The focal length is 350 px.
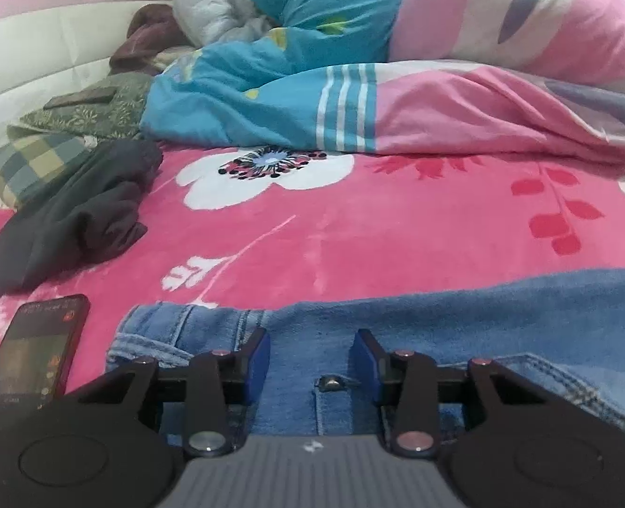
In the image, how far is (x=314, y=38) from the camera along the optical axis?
1.596 ft

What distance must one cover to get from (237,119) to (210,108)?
57 millimetres

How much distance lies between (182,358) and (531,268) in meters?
0.239

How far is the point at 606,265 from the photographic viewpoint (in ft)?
0.699

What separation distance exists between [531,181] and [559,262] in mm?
167

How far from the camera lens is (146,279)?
0.256 meters

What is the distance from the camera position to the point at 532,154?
1.348ft

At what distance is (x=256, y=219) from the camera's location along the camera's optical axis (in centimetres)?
32.6

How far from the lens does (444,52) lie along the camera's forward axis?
449 millimetres

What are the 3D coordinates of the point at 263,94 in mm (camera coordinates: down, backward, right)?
(-243, -495, -75)

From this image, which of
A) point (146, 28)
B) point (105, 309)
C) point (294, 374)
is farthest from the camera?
point (146, 28)

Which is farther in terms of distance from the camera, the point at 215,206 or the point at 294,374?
the point at 215,206

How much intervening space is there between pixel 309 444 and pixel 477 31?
0.546 meters

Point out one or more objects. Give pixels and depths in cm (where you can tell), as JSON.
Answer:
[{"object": "phone", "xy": [32, 352], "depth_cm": 18.1}, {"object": "person", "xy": [210, 4]}, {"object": "blue-and-pink quilt", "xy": [450, 89], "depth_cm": 39.1}, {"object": "dark garment", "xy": [77, 215], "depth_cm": 24.6}, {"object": "pink flowered bed", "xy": [356, 226], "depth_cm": 29.8}]

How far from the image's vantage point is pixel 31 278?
0.240 m

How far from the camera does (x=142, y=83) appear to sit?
0.691 metres

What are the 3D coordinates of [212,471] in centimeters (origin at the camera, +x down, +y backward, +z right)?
(3.9, -5.3, -1.8)
